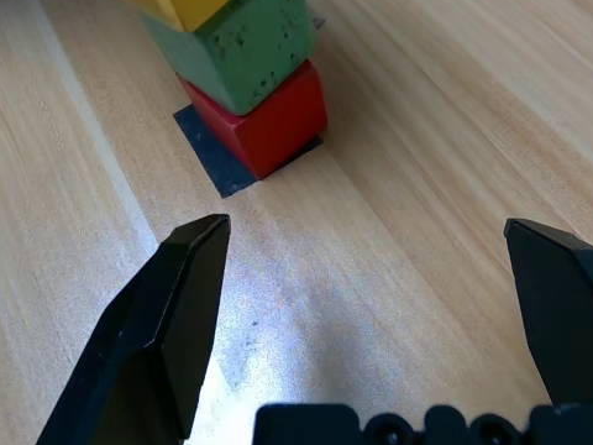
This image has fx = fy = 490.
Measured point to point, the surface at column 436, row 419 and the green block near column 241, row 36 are 126 millimetres apart.
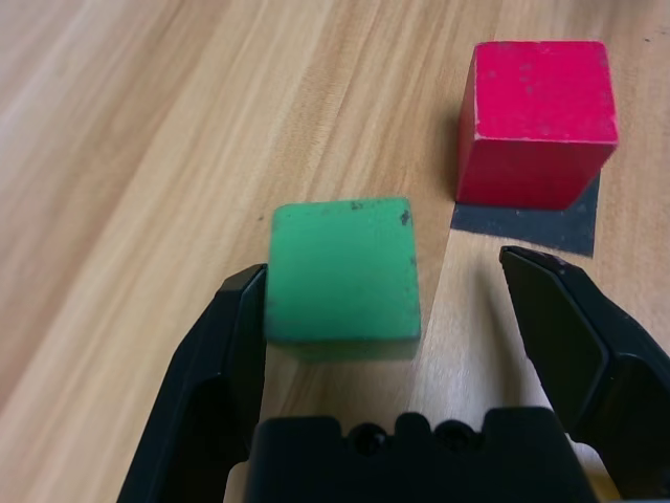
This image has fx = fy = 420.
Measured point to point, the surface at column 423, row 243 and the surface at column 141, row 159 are 130 millimetres apart.
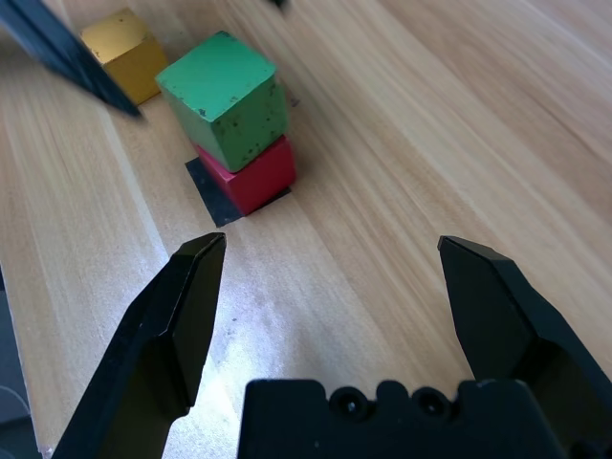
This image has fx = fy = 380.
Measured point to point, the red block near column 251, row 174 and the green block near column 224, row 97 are 46 millimetres apart.
